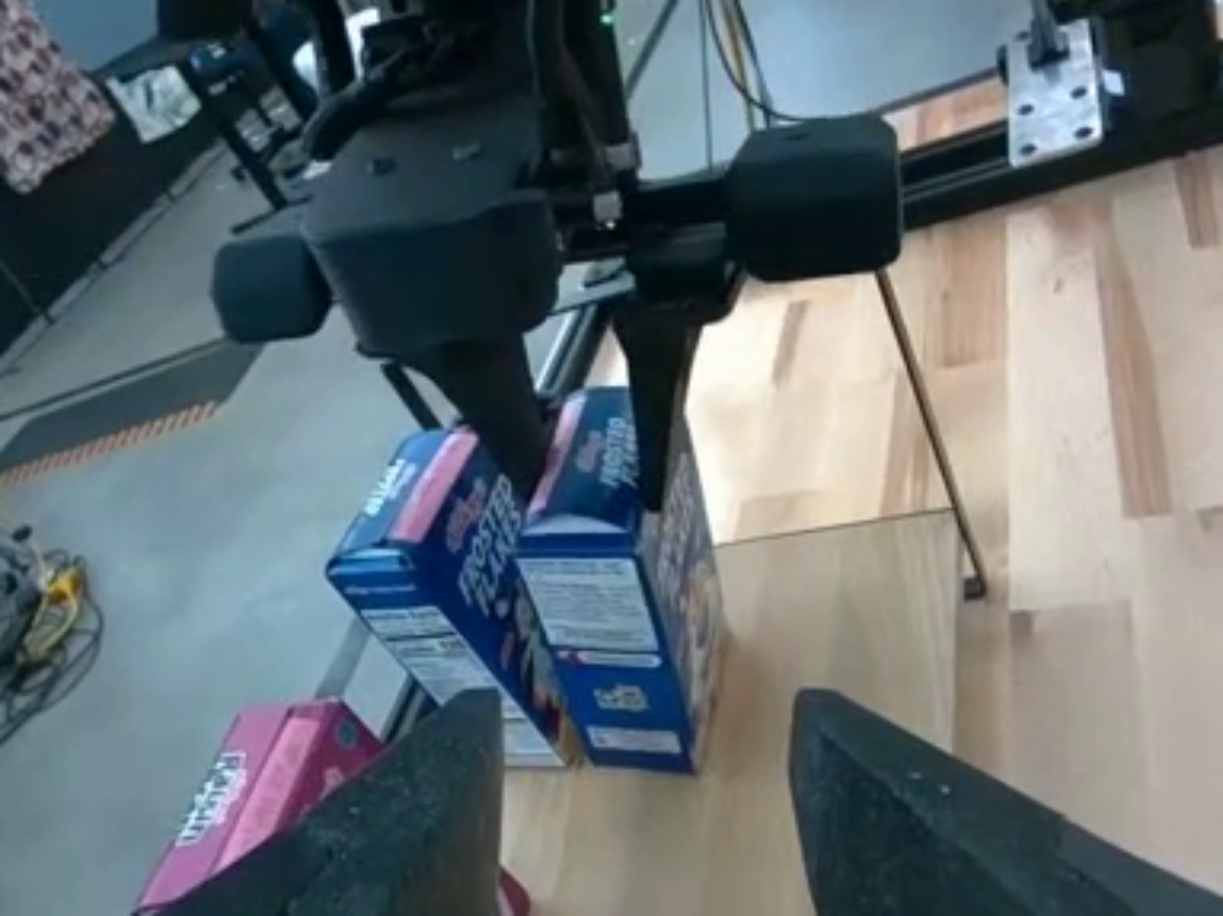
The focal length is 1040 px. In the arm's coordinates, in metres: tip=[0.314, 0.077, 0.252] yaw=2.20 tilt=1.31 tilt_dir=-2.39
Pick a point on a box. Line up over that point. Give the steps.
Box: pixel (614, 592)
Spot straight below the gripper: below the picture
Error right in the picture ≈ -0.046 m
Error up in the picture ≈ 0.176 m
Picture right, in the arm's axes = (cos(yaw), sin(yaw)) = (cos(2.20), sin(2.20)) = (-0.589, 0.808)
Picture up, in the arm's axes = (-sin(yaw), cos(yaw)) = (-0.808, -0.589)
Move = error right · picture right + error up · picture up = -0.046 · (-0.589, 0.808) + 0.176 · (-0.808, -0.589) = (-0.115, -0.141) m
Goal = tip + move = (0.314, 0.077) + (-0.115, -0.141) = (0.199, -0.064) m
Distance to move = √((-0.115)² + (-0.141)²) = 0.182 m
Lined up to begin with (within 0.02 m)? 0.182 ≥ 0.02, so no
